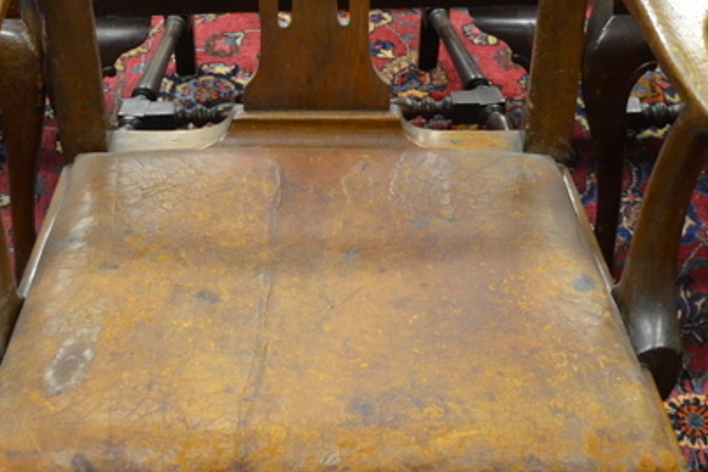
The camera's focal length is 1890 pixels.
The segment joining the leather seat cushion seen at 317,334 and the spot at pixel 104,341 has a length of 0.18 meters.
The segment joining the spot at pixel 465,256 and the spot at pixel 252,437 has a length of 0.30 meters.
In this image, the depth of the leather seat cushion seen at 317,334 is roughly 1.65 meters.
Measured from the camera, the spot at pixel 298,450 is 1.55 meters away.
